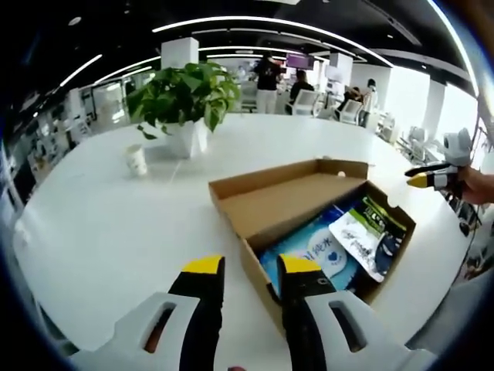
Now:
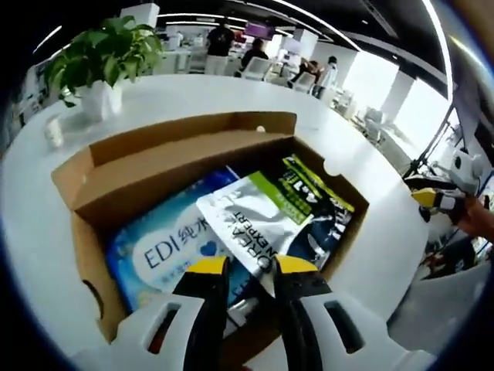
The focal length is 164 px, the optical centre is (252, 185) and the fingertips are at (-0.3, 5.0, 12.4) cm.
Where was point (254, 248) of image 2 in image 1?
[361, 252]
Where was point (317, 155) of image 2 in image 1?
[382, 193]
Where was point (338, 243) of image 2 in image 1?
[398, 250]
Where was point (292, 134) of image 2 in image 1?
[366, 179]
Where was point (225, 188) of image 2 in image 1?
[339, 219]
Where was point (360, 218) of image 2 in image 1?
[409, 234]
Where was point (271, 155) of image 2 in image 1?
[355, 196]
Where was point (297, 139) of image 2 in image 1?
[369, 182]
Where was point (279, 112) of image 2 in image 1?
[355, 162]
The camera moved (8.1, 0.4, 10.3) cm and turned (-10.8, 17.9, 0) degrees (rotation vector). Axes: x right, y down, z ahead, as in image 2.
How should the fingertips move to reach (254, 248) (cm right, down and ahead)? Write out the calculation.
Match in image 1: (361, 252)
Lens distortion: too large to triangulate
Depth: about 12.1 cm
Right of the camera: about 0.2 cm
Down from the camera: about 4.9 cm
Offset = (right, down, depth) - fingertips = (0.2, 4.9, 12.1) - (-0.3, 5.0, 12.4) = (0.5, -0.1, -0.3) cm
Is that point where the fingertips would close? yes
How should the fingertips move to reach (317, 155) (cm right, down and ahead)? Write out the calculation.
Match in image 1: (382, 193)
Lens distortion: too large to triangulate
Depth: about 21.6 cm
Right of the camera: about 9.1 cm
Down from the camera: about -4.1 cm
Offset = (right, down, depth) - fingertips = (9.1, -4.1, 21.6) - (-0.3, 5.0, 12.4) = (9.4, -9.1, 9.2) cm
Is that point where the fingertips would close? no
